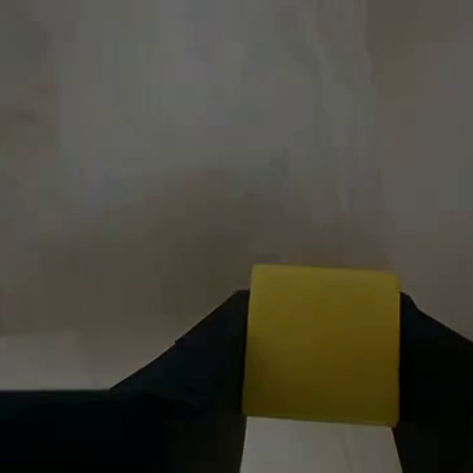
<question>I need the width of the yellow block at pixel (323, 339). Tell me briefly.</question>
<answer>The yellow block at pixel (323, 339) measures 2.9 cm across.</answer>
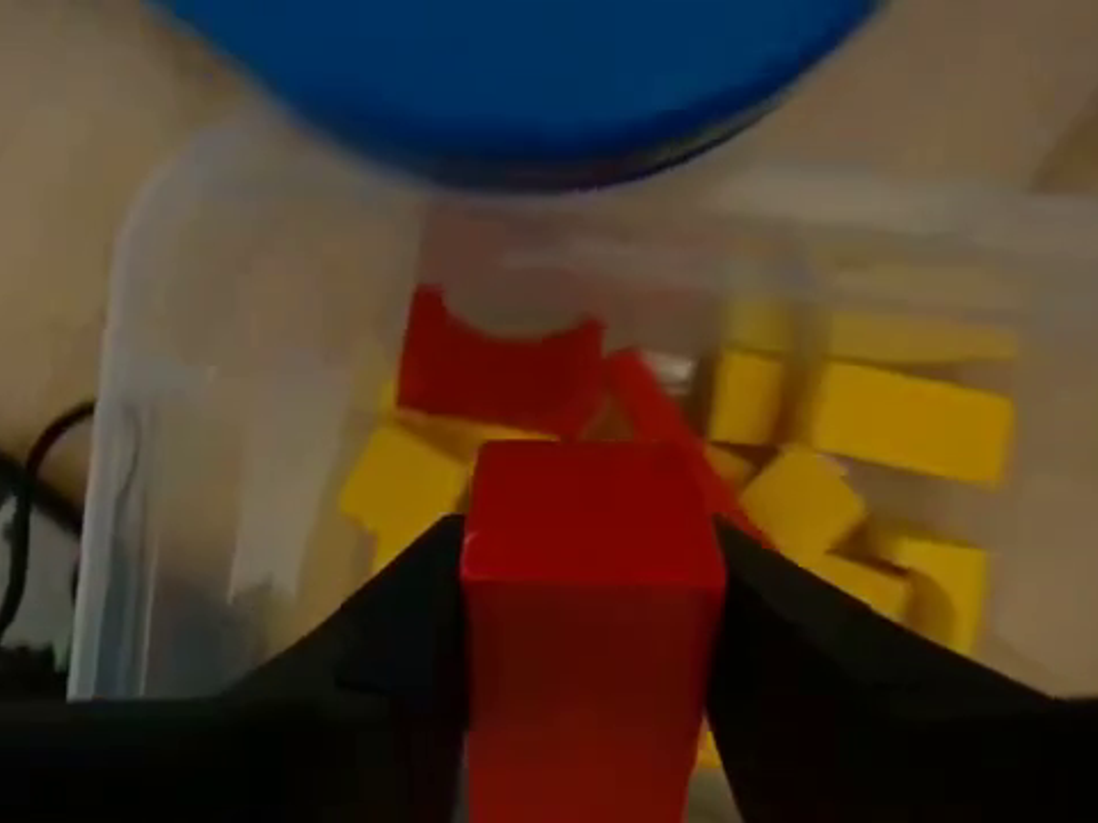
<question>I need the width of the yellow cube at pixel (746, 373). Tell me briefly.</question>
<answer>The yellow cube at pixel (746, 373) measures 2.4 cm across.</answer>
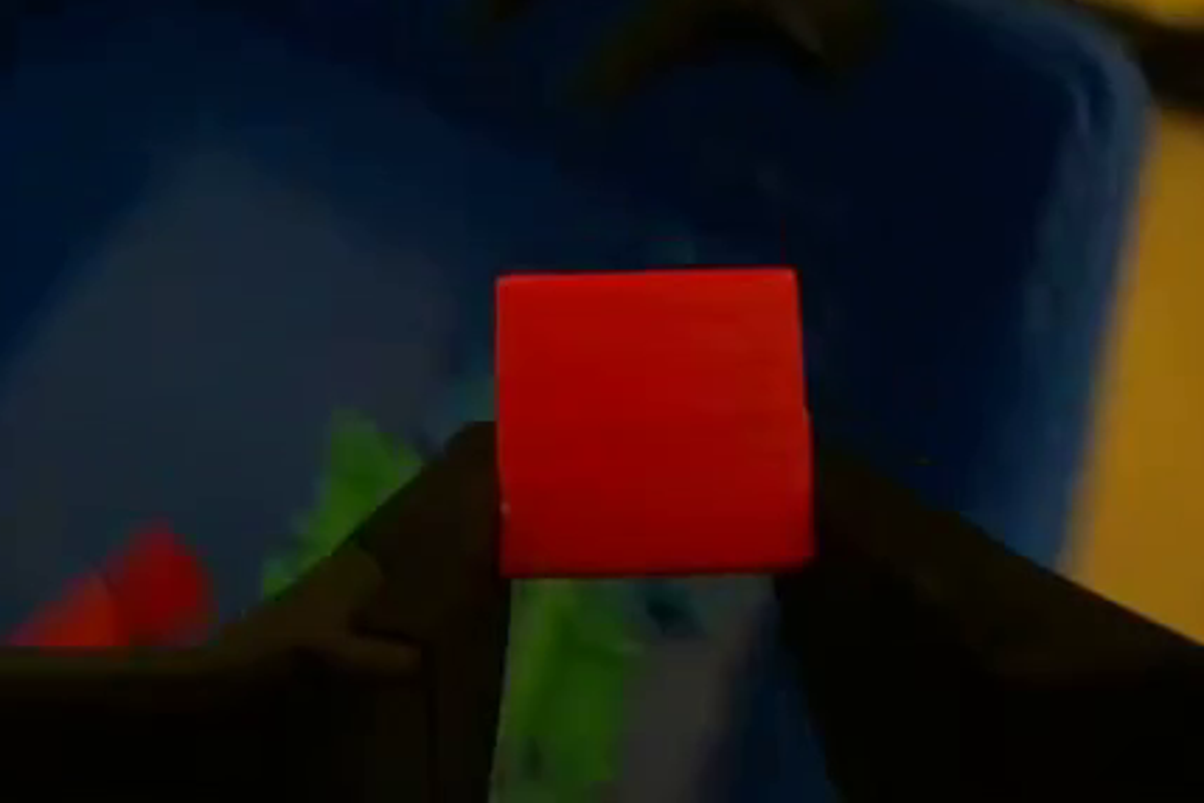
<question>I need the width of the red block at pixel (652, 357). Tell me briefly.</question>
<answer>The red block at pixel (652, 357) measures 2.9 cm across.</answer>
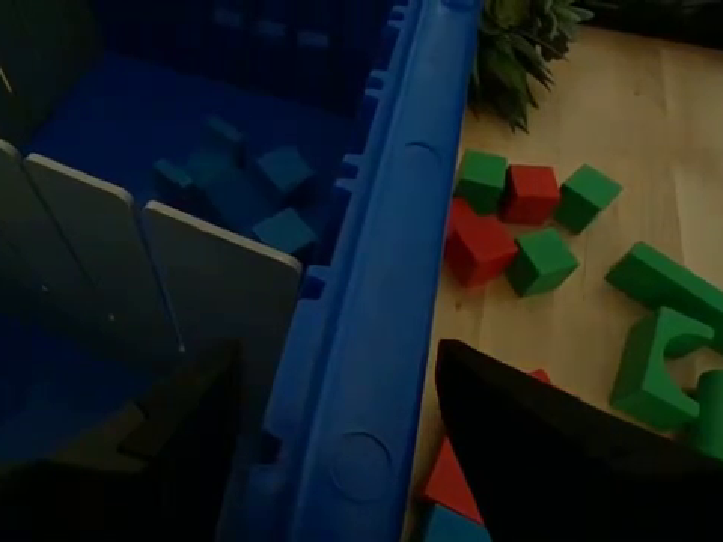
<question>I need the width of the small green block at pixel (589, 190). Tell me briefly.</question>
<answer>The small green block at pixel (589, 190) measures 2.9 cm across.</answer>
